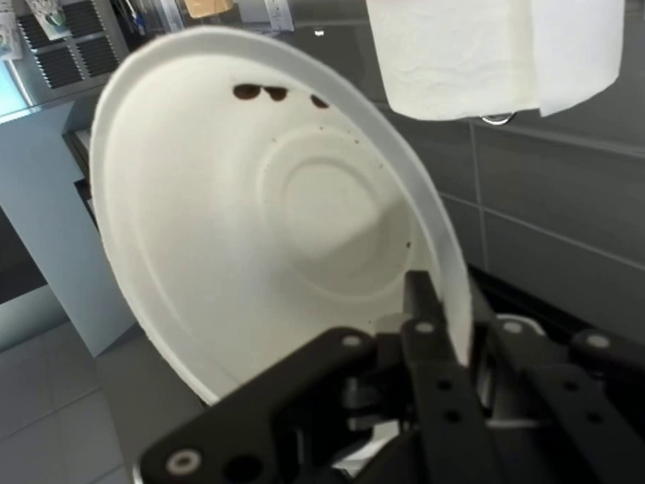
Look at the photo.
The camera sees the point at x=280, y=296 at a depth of 23.5 centimeters.
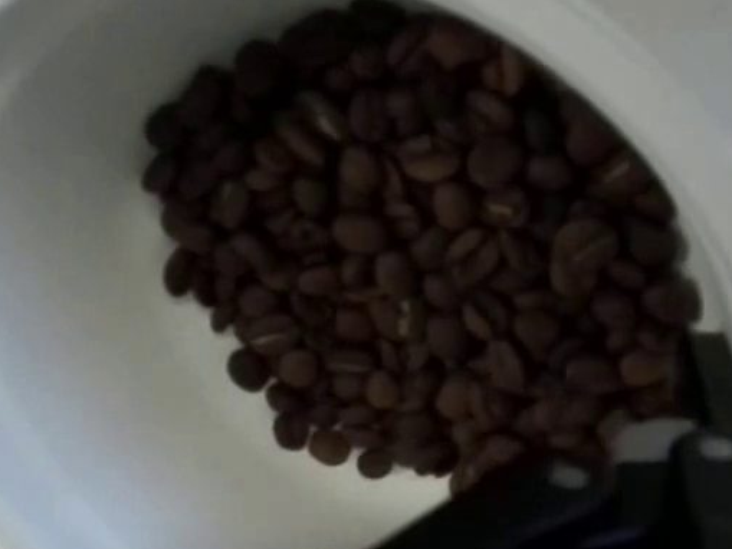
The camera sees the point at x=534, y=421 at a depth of 19.6 centimeters.
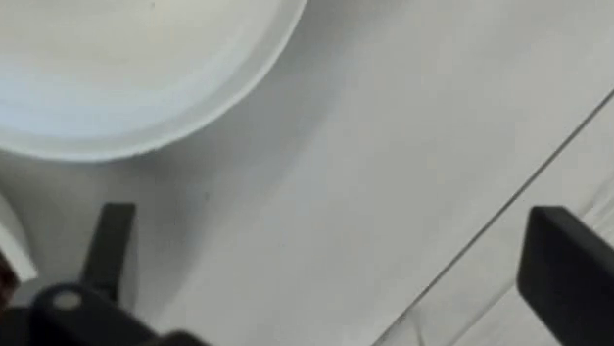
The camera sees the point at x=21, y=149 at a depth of 21.8 centimeters.
